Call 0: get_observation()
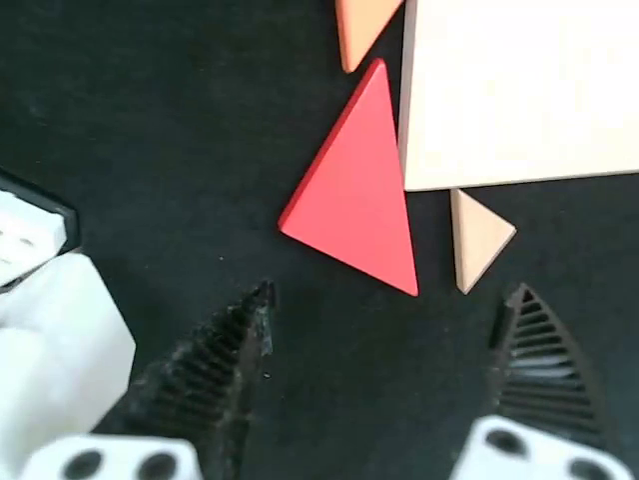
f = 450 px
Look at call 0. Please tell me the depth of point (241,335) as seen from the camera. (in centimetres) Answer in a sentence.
The distance from the camera to point (241,335) is 10.6 cm.

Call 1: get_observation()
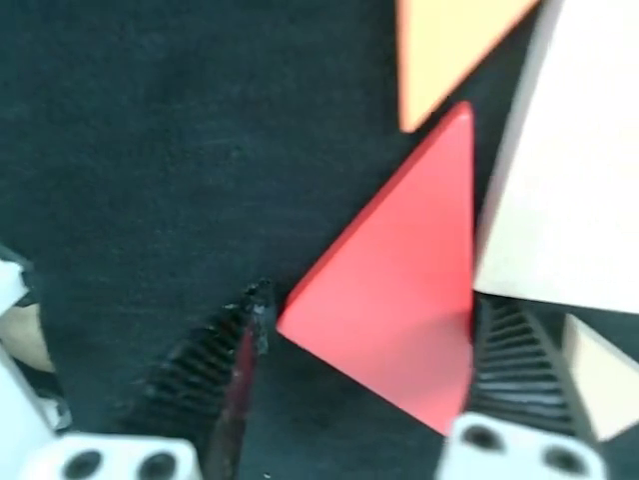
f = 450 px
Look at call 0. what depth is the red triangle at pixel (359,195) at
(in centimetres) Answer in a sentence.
The distance between the lens and the red triangle at pixel (359,195) is 16.8 cm.

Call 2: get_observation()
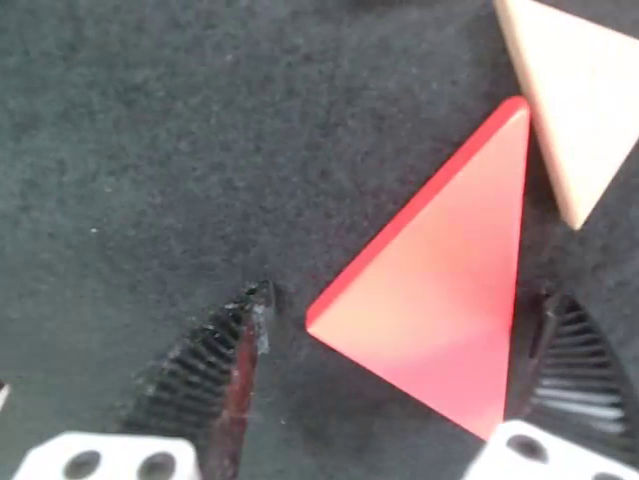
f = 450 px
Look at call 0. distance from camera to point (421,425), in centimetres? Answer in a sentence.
The depth of point (421,425) is 25.3 cm.

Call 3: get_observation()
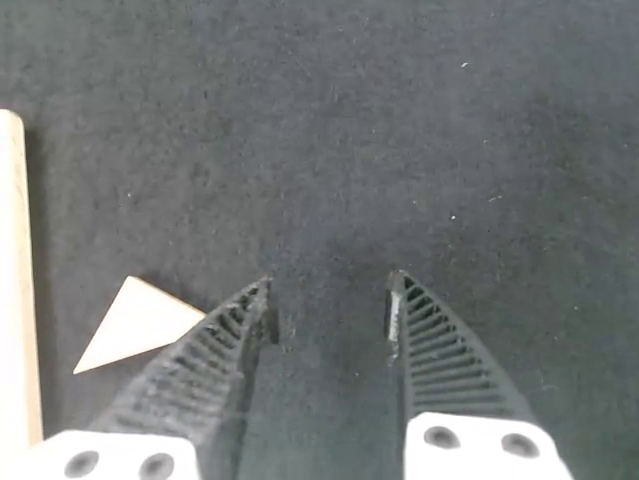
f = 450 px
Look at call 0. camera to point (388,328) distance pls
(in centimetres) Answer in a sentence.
Looking through the camera, point (388,328) is about 21.6 cm away.

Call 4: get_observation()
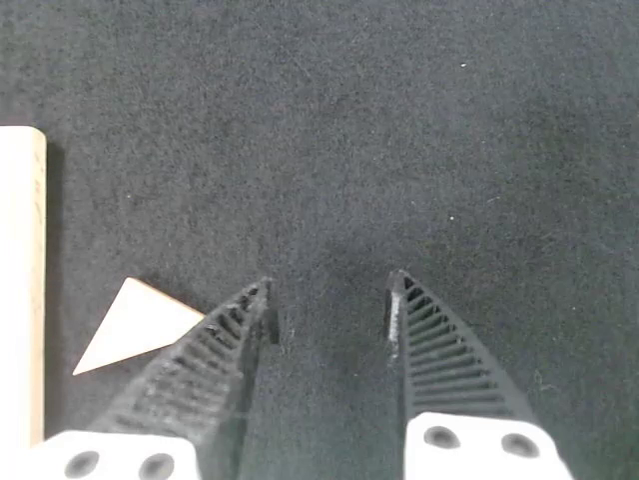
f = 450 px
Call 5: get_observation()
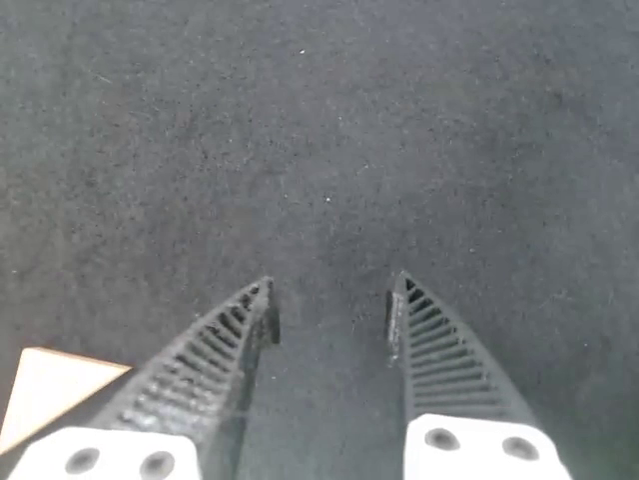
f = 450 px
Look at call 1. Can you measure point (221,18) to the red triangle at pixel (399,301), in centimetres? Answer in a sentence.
The distance from point (221,18) to the red triangle at pixel (399,301) is 7.1 cm.

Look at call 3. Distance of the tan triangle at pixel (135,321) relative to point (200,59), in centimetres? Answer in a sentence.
The real-world distance between point (200,59) and the tan triangle at pixel (135,321) is approximately 10.1 cm.

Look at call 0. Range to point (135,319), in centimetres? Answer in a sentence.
The range from the camera to point (135,319) is 17.5 cm.

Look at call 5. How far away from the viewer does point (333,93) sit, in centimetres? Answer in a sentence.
Point (333,93) is at a depth of 18.2 cm.

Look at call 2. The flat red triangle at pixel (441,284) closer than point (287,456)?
yep

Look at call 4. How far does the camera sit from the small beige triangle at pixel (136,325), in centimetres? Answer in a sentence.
The image puts the small beige triangle at pixel (136,325) at a depth of 15.0 cm.

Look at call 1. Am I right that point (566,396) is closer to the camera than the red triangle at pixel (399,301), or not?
yep

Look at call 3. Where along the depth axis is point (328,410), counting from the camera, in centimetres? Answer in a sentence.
Seen from the camera, point (328,410) lies at a depth of 15.8 cm.

